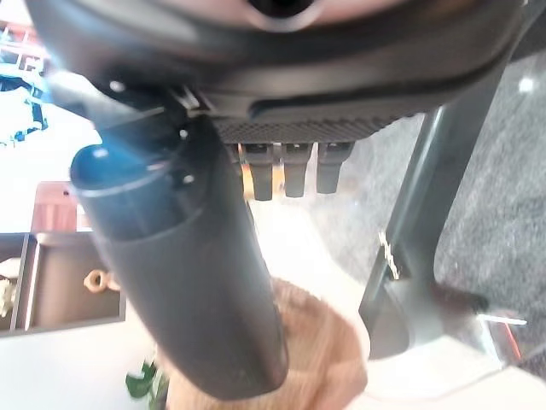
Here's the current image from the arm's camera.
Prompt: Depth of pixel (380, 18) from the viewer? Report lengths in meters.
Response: 0.045

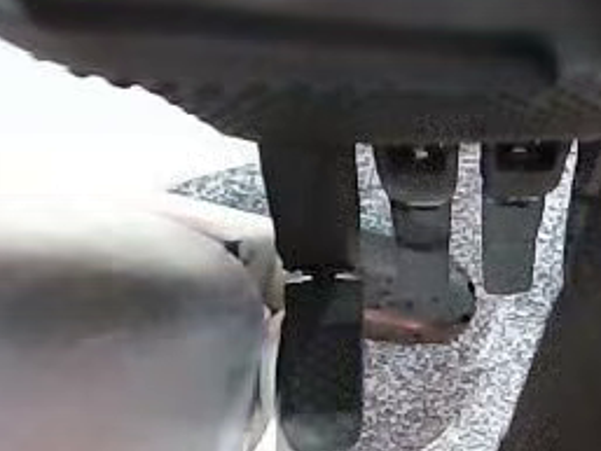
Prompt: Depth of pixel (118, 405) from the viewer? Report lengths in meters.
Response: 0.095

